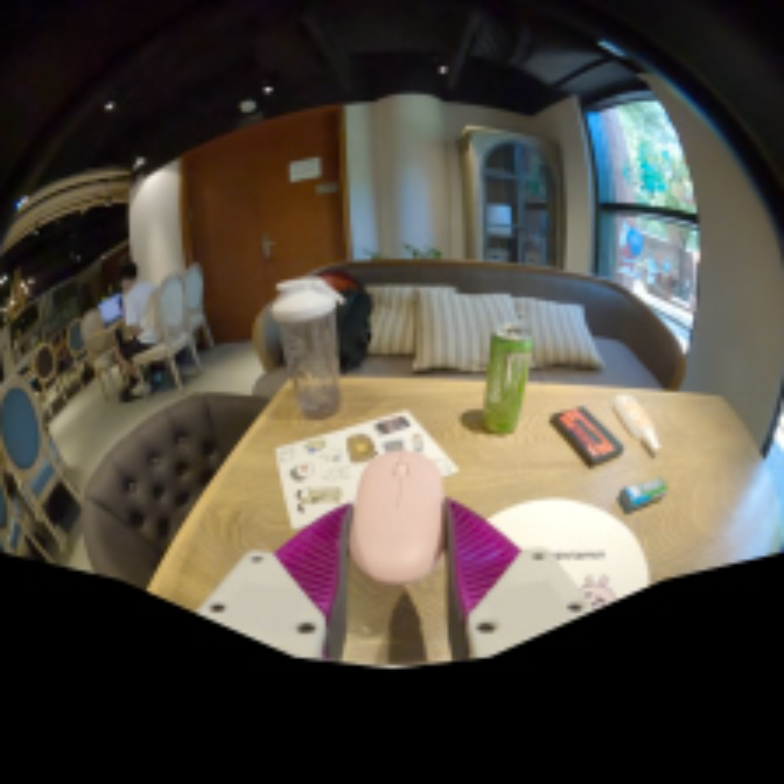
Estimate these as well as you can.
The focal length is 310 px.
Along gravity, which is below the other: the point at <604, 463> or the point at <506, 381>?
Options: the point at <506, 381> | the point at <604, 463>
the point at <604, 463>
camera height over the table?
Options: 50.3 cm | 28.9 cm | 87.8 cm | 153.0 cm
28.9 cm
